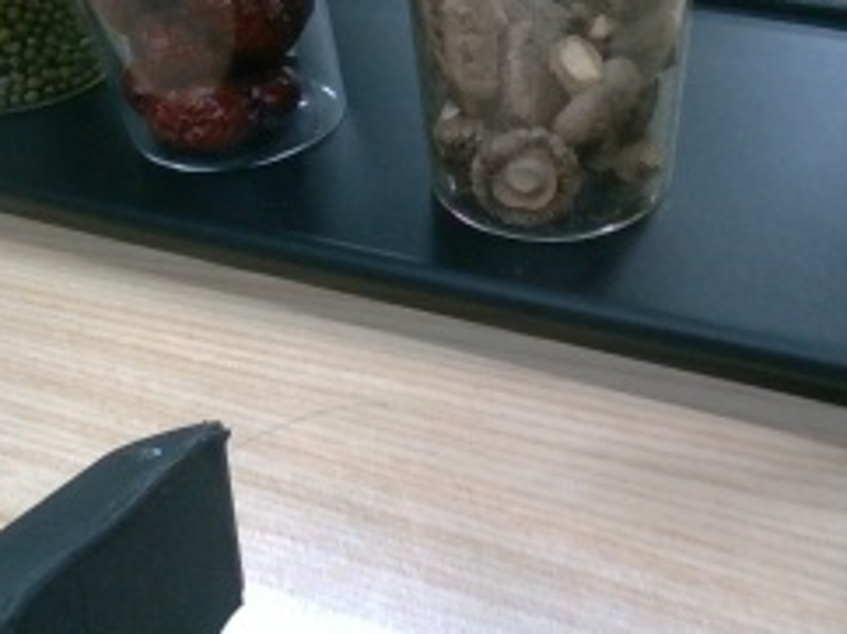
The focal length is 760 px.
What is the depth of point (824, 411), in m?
0.161
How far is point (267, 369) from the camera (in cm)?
17.0
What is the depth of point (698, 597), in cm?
13.2
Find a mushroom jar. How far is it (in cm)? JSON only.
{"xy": [551, 54], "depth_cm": 16.2}
